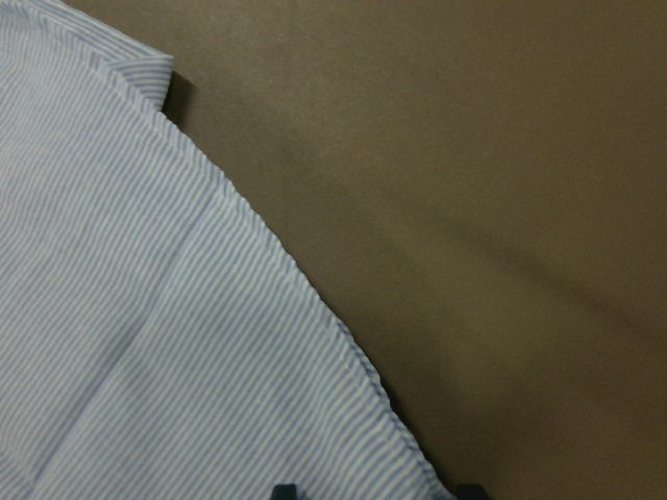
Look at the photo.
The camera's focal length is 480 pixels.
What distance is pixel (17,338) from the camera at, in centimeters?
Depth: 17.8 cm.
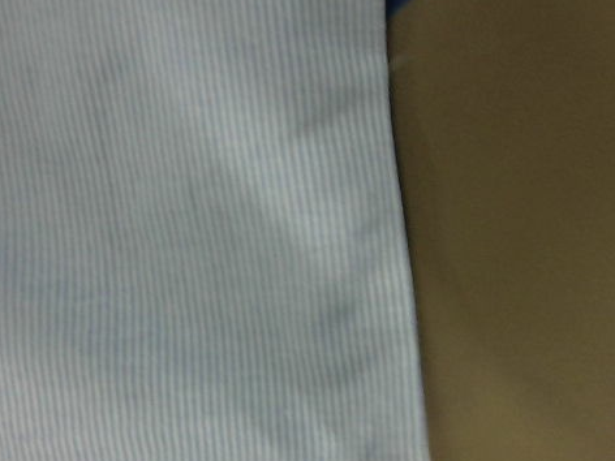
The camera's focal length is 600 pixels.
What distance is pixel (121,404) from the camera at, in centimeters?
Depth: 21.6 cm.
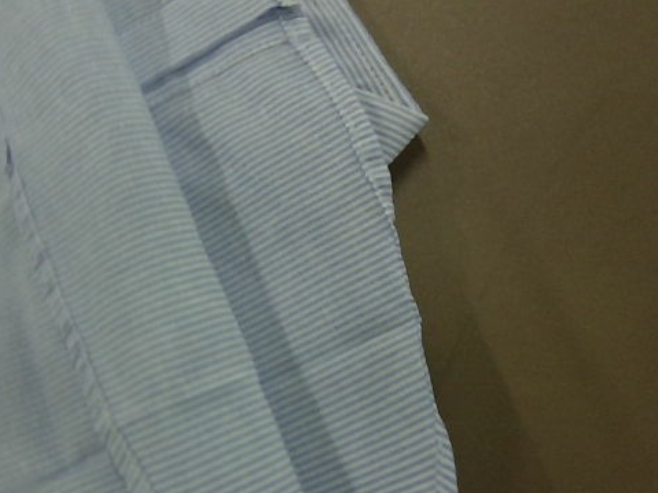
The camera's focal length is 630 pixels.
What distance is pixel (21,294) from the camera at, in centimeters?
Depth: 20.0 cm.
